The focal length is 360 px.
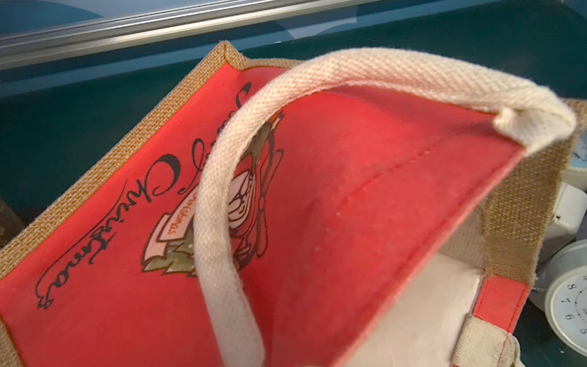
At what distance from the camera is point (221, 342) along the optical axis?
9.5cm

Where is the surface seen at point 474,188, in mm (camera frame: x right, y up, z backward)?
(37, -1, -79)

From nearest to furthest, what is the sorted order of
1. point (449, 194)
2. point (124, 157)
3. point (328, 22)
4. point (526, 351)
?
point (449, 194), point (124, 157), point (526, 351), point (328, 22)

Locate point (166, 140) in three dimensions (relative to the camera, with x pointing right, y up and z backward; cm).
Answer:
(-8.0, 2.5, -21.8)

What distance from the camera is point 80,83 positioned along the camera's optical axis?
505 mm

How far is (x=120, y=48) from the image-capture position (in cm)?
50.1

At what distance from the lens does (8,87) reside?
47.7 cm

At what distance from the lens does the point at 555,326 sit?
0.312 m

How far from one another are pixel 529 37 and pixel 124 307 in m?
0.706

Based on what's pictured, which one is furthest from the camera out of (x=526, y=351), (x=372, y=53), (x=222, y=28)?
(x=222, y=28)

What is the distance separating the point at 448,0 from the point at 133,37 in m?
0.525

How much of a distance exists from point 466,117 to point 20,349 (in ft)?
0.684

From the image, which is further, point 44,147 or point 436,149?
point 44,147

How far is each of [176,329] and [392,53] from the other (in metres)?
0.130

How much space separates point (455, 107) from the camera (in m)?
0.100

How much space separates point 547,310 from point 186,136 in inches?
12.38

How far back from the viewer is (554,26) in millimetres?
643

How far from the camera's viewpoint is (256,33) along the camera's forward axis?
1.833 feet

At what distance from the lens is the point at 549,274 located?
1.032 feet

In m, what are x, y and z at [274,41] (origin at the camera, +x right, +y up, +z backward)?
(-0.034, 0.214, -0.577)

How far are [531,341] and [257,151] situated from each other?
33.3cm

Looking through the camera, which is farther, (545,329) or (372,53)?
(545,329)

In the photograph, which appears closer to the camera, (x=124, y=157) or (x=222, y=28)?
(x=124, y=157)
